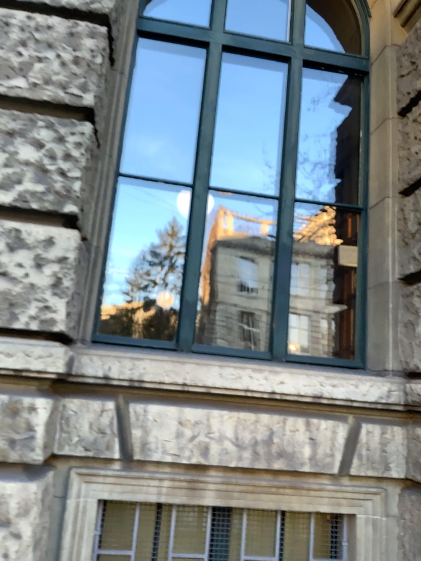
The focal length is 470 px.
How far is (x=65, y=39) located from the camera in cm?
220

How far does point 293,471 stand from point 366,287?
1.08 meters

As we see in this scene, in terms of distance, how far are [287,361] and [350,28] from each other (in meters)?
2.66

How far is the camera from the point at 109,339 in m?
2.43

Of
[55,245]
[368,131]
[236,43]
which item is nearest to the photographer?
[55,245]

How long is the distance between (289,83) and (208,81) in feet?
1.72

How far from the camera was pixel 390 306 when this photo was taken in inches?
100

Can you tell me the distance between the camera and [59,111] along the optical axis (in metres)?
2.15

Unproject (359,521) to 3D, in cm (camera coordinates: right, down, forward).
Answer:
(73, 121, 230)

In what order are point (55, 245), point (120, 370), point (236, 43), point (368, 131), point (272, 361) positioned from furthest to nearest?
point (236, 43) > point (368, 131) > point (272, 361) > point (120, 370) > point (55, 245)

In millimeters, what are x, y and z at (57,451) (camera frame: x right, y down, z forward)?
(-683, 792, 2105)

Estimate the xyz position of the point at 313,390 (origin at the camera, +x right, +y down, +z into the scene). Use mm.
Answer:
(507, 564, 2297)

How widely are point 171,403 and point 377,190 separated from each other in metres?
1.69

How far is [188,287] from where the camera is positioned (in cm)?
267

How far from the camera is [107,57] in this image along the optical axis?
7.82ft

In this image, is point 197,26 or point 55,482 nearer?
point 55,482

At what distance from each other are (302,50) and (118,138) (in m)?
1.41

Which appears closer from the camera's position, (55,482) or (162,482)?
(55,482)

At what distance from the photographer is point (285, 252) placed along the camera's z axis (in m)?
2.80

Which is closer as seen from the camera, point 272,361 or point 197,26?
point 272,361

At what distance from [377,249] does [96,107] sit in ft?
5.51

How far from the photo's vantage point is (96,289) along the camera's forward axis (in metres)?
2.40

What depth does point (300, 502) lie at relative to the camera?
2.31m
